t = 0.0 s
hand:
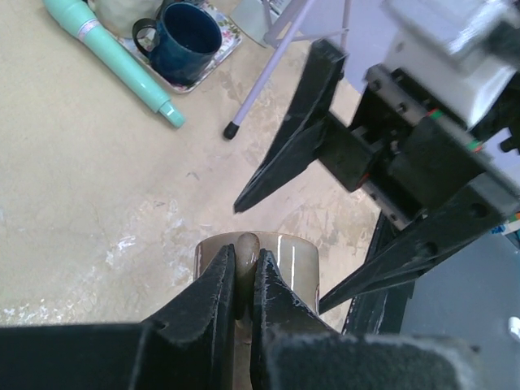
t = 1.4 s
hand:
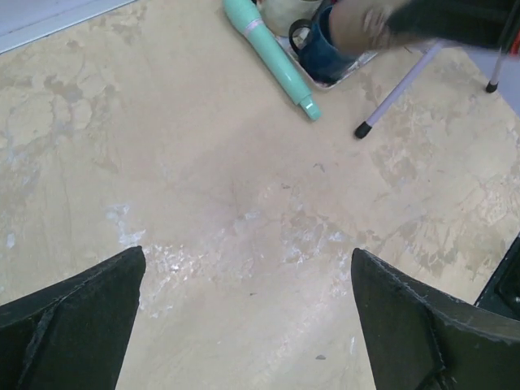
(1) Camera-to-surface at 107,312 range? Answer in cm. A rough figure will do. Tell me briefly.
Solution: The surface at 107,312 sits about 11 centimeters away.
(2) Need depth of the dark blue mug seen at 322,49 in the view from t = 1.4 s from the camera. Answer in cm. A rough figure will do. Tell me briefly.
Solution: Looks like 51 centimeters.
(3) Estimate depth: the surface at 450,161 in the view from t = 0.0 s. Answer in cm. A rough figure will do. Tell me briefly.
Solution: 17 centimeters, roughly.
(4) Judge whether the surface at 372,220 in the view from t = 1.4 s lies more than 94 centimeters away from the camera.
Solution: no
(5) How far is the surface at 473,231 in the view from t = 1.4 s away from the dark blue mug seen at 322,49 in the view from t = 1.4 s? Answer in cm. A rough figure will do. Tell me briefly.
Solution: They're about 41 centimeters apart.
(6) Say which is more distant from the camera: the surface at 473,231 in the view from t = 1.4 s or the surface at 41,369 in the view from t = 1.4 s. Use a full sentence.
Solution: The farther one is the surface at 473,231 in the view from t = 1.4 s.
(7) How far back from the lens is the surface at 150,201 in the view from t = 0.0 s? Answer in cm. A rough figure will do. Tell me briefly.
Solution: I'd say 46 centimeters.
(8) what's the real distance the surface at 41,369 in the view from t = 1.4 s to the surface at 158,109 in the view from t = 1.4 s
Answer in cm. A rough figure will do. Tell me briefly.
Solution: Approximately 44 centimeters.
